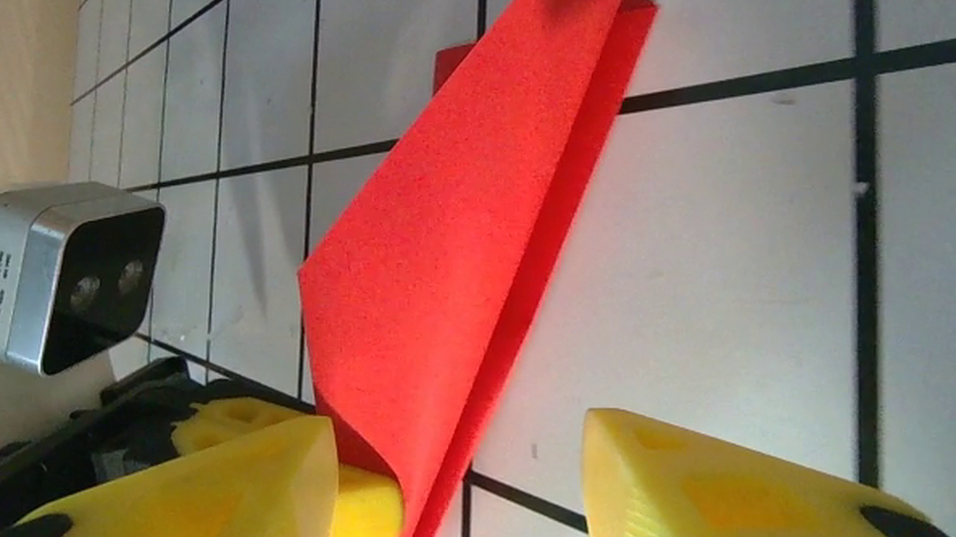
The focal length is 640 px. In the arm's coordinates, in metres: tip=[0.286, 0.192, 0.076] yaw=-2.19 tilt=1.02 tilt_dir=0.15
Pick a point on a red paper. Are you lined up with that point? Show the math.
Red paper: at (561, 60)
Where the gripper would land if it went straight down: (686, 408)
Gap right in the picture ≈ -0.012 m
Gap up in the picture ≈ 0.077 m
Picture right, in the arm's axes = (cos(yaw), sin(yaw)) = (cos(-2.19), sin(-2.19)) = (-0.580, -0.814)
Picture up, in the arm's axes = (-sin(yaw), cos(yaw)) = (0.814, -0.580)
Move = gap right × picture right + gap up × picture up = -0.012 × (-0.580, -0.814) + 0.077 × (0.814, -0.580) = (0.070, -0.035) m
Target = tip + move = (0.286, 0.192) + (0.070, -0.035) = (0.356, 0.157) m
Length of the move = √(0.070² + (-0.035)²) = 0.078 m
Lined up (within 0.02 m)? 0.078 ≥ 0.02, so no
